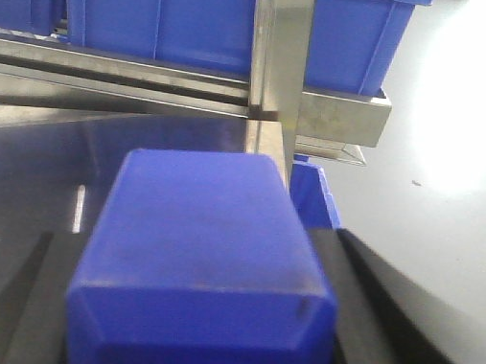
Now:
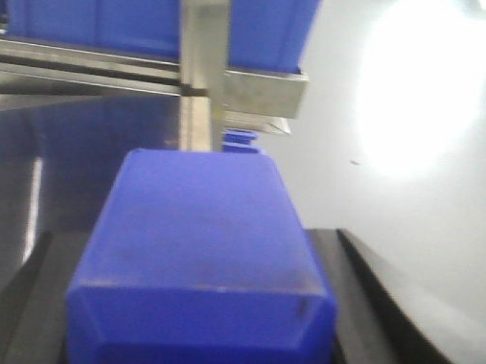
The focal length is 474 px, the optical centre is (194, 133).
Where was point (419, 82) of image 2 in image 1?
out of view
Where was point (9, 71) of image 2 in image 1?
[66, 83]
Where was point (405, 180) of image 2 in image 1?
[470, 205]
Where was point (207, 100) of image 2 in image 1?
[277, 123]
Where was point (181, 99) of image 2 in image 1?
[249, 121]
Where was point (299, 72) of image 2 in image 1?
[382, 95]
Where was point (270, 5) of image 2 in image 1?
[354, 20]
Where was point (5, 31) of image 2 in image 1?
[63, 39]
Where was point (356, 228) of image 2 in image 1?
[415, 255]
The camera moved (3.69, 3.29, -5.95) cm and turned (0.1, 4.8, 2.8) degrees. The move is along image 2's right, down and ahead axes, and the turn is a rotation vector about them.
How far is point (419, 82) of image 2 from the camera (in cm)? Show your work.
Same point in image 1: out of view, so can't triangulate
Depth by eye ≈ 254.3 cm
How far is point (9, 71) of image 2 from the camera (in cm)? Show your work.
Same point in image 1: (66, 83)
Lens distortion: small
Corrected for the turn = (66, 83) rotated by (-0.1, -4.8, -2.8) degrees = (20, 90)
Disparity in y = 90 - 71 = 19 px
Pixels from centre = 90 - 133 = -43 px
Depth = (focal length · move down - pixels from centre · move ahead) / disparity = (474 · 3.29 - (-43) · (-5.95)) / 19 = (1559.46 - 255.85) / 19 = 1303.61 / 19 = 68.6 cm
